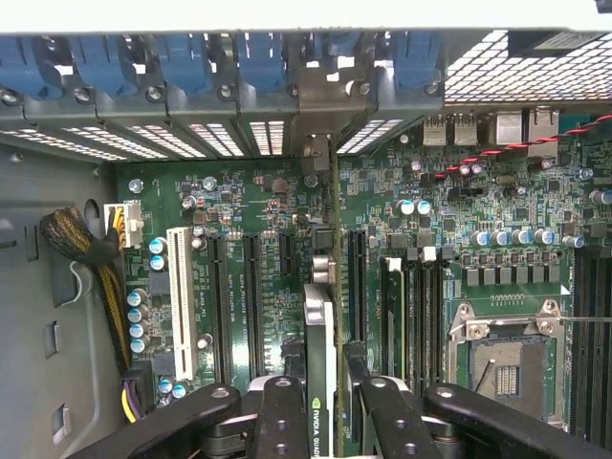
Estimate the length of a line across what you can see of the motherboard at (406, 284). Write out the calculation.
True size ≈ 28.0 cm
Edges: (126, 284), (582, 284)
Apparent size = 582 - 126 = 456 px
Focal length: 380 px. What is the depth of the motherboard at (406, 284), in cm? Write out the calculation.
Distance from the camera = focal length × true size / apparent size = 380 × 28.0 / 456 = 23.3 cm
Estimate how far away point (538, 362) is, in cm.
23.7
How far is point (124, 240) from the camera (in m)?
0.195
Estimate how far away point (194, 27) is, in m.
0.069
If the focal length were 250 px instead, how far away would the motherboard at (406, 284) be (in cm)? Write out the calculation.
Distance from the camera = focal length × true size / apparent size = 250 × 28.0 / 456 = 15.4 cm
